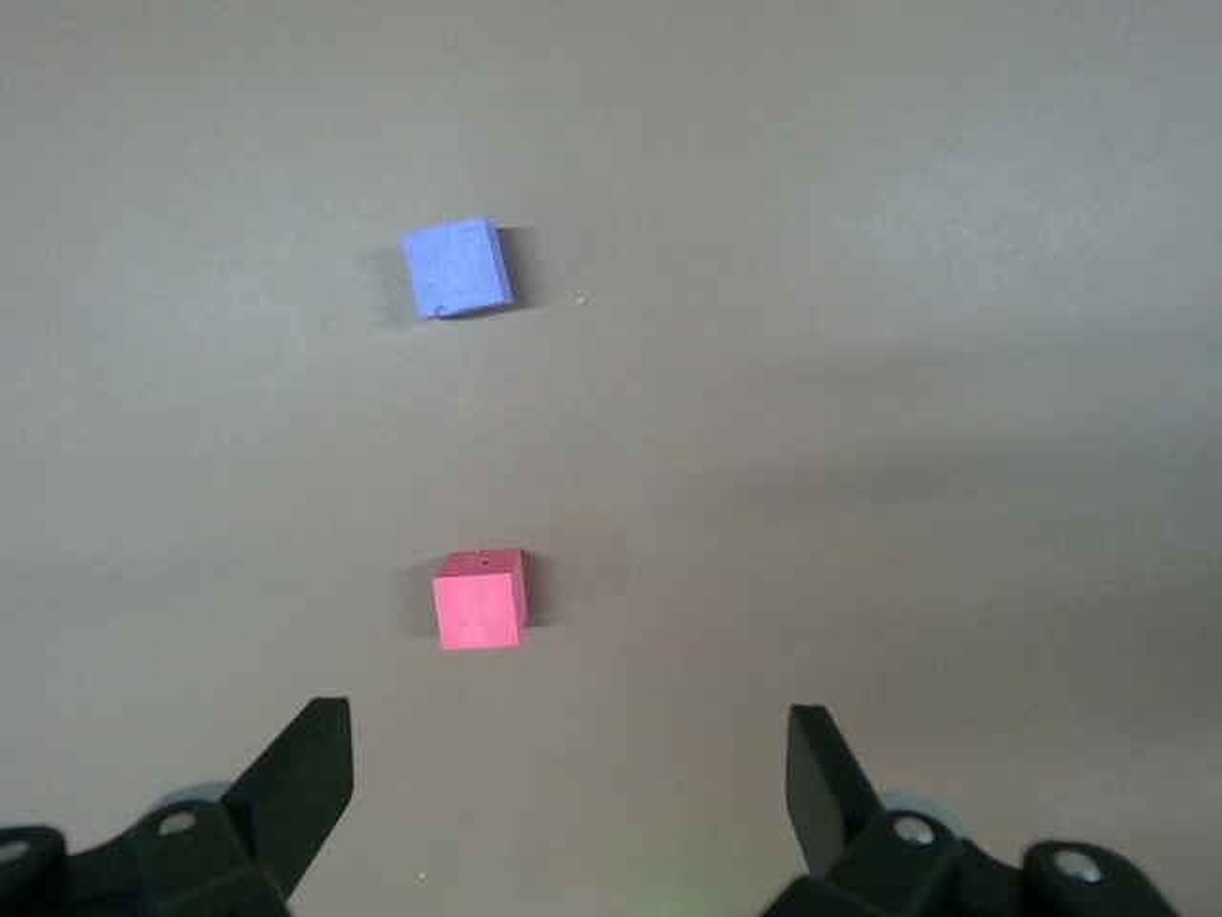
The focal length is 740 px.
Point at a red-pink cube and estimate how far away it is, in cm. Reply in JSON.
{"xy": [478, 583], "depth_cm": 55.9}
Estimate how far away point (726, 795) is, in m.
0.657
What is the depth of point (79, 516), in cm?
60.1
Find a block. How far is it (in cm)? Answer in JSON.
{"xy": [455, 262], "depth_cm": 51.4}
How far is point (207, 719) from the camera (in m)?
0.637
